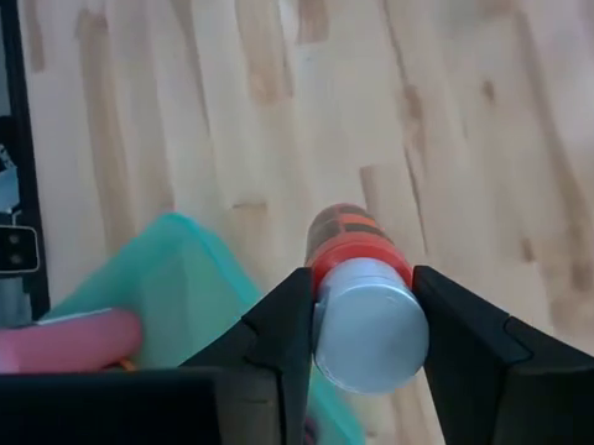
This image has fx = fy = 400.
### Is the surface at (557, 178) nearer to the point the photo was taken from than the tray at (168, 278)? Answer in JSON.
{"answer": true}

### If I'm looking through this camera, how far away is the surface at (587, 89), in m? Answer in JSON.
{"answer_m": 0.325}

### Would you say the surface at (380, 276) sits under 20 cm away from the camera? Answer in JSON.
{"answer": true}

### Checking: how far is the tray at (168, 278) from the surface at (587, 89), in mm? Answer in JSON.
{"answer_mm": 412}

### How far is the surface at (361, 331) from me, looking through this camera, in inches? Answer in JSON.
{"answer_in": 3.4}

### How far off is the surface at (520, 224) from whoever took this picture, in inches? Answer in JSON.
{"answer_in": 12.9}

